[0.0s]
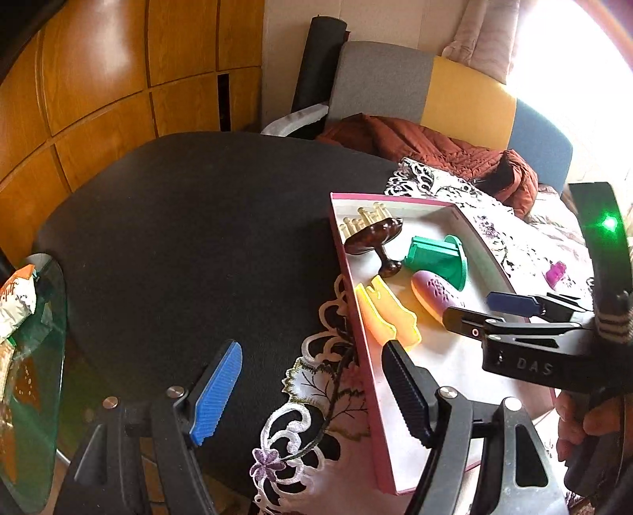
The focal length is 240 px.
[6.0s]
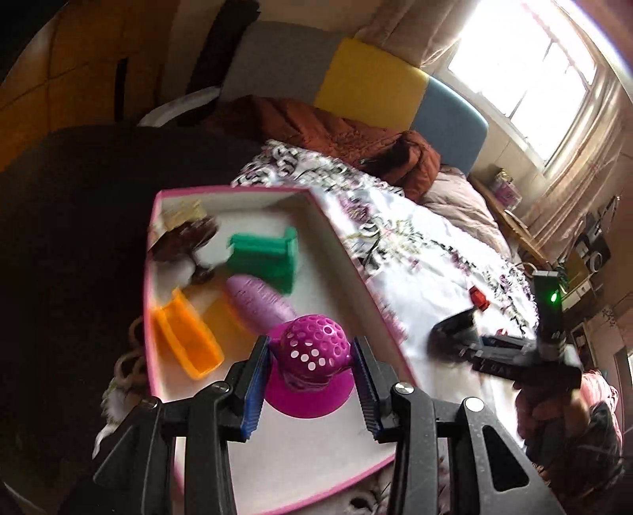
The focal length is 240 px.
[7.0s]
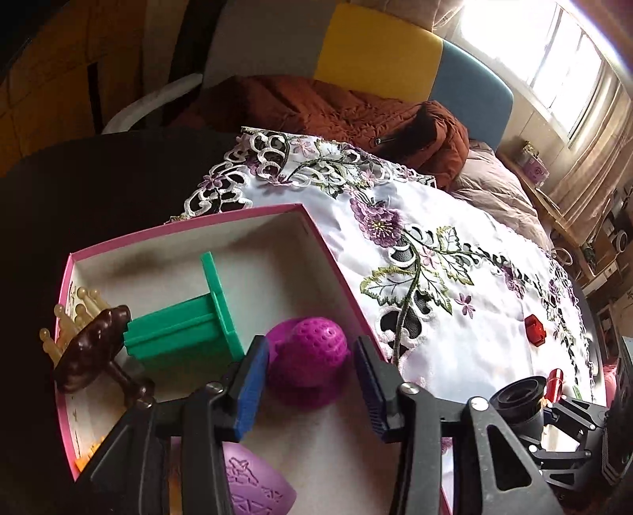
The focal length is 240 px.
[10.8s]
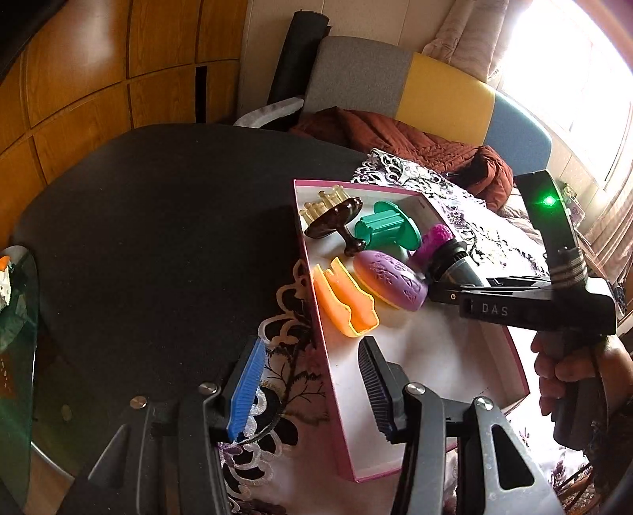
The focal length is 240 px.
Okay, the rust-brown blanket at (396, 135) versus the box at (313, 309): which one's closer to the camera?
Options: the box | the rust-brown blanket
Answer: the box
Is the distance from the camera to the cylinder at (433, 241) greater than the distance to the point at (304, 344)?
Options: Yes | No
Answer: Yes
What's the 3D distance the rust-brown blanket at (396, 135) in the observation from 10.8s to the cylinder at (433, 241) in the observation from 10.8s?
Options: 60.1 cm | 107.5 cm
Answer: 60.1 cm
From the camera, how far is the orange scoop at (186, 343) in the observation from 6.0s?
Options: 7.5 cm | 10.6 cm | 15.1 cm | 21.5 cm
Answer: 15.1 cm
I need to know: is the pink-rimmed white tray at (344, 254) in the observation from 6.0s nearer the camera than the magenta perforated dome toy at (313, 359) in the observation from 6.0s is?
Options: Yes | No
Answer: No
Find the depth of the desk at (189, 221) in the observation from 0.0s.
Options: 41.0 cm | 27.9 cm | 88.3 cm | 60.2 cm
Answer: 27.9 cm
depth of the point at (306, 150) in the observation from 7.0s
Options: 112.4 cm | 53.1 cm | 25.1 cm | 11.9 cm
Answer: 25.1 cm
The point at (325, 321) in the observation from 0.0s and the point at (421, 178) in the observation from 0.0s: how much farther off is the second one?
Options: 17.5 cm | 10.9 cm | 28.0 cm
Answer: 17.5 cm
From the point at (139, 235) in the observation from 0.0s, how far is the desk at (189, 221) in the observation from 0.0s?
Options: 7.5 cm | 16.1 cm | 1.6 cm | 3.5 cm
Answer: 7.5 cm
